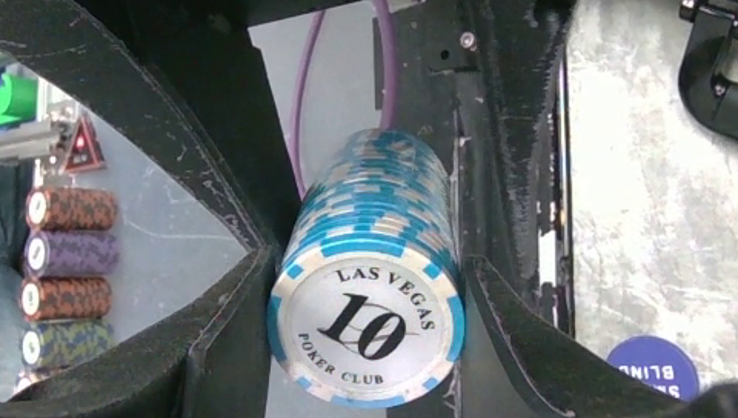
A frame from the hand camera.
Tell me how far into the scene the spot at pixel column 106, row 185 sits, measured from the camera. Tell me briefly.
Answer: It's 64.7 cm away.
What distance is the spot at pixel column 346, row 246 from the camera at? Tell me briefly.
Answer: Somewhere near 12.7 cm.
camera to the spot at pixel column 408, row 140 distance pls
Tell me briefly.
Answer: The depth is 18.3 cm.
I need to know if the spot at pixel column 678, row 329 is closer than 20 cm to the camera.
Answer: no
